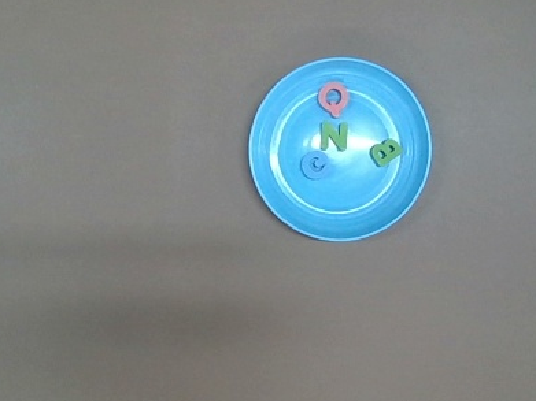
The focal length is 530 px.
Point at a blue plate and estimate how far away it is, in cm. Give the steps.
Pixel: (343, 208)
Opposite edges: (248, 149), (432, 149)
Span in pixels = 432 - 248 = 184 px
Real span ≈ 19.9 cm
Distance = focal length × real span / span in pixels = 530 × 19.9 / 184 = 57.3 cm
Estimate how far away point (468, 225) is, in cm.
60.5
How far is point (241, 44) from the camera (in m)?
0.588
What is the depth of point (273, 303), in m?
0.614
